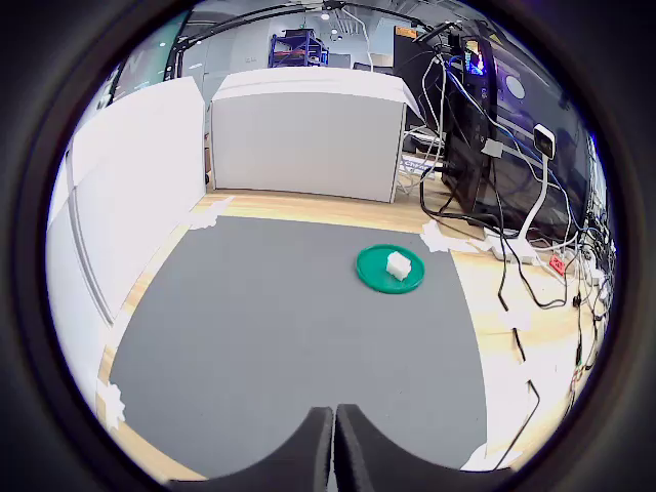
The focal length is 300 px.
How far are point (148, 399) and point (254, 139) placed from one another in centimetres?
44.0

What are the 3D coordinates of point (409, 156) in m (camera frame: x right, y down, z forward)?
(0.219, -0.274, 0.746)

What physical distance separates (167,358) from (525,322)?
418mm

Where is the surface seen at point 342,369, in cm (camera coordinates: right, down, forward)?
(1.0, 10.0, 23.6)

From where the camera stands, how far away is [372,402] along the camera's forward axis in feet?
0.680

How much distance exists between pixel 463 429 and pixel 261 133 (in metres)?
0.507

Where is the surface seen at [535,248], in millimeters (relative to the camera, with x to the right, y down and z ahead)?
(407, -11, 418)

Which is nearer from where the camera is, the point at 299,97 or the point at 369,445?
the point at 369,445

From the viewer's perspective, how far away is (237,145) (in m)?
0.455

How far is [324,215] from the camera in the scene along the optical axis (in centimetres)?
44.7

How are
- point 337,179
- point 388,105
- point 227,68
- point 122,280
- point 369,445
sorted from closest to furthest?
point 369,445 → point 122,280 → point 388,105 → point 337,179 → point 227,68

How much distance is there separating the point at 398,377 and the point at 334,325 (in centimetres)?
8.4

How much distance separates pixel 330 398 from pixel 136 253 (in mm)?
302

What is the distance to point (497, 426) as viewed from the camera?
159 mm

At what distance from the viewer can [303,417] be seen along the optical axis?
0.633 feet

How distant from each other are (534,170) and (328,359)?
501 mm

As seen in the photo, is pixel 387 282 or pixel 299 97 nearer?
pixel 387 282

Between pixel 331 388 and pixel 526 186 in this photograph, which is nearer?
pixel 331 388

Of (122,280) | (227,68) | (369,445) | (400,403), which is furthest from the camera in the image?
(227,68)

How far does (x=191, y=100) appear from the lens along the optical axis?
0.348 metres

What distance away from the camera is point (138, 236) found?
0.299 meters

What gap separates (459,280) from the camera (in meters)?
0.337

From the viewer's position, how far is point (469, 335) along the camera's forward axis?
0.264 meters
